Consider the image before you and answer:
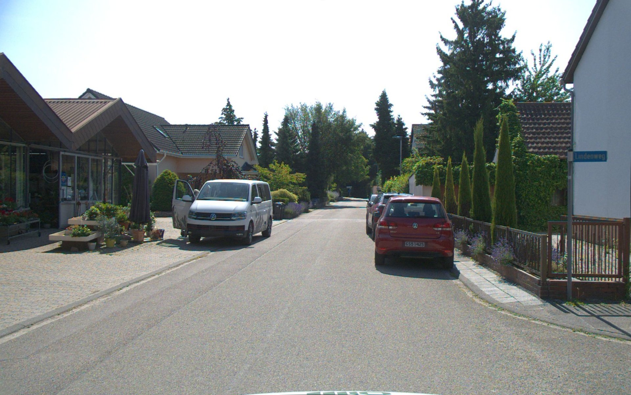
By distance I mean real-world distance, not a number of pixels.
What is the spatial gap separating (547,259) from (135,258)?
9.33 meters

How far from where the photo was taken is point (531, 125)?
23.7 meters

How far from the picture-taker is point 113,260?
12559 millimetres

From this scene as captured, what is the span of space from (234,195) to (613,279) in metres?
13.1

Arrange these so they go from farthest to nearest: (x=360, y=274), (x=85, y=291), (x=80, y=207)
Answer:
(x=80, y=207) → (x=360, y=274) → (x=85, y=291)

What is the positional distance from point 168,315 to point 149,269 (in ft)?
14.3

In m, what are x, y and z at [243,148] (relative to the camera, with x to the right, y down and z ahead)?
(-6.39, -3.57, 43.70)

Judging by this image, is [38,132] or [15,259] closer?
[15,259]

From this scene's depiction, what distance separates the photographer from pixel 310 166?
5780 centimetres

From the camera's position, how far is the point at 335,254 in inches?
531

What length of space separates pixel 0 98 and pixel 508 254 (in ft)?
44.5

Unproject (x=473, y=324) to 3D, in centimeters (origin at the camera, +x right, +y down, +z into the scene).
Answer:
(192, 155, 664)

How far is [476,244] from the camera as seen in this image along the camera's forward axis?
1203 centimetres

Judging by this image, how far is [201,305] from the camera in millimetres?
7630

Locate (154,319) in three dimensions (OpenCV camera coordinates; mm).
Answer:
(-2128, 1533, 6806)

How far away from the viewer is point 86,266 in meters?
11.5

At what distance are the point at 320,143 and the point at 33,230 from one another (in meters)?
42.8

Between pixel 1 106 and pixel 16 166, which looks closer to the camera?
pixel 1 106

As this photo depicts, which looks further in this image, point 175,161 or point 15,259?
point 175,161

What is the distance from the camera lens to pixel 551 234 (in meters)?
8.07

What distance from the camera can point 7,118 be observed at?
15393 millimetres

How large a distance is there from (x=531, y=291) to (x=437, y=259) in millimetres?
3135

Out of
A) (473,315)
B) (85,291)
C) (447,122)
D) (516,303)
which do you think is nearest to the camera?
(473,315)
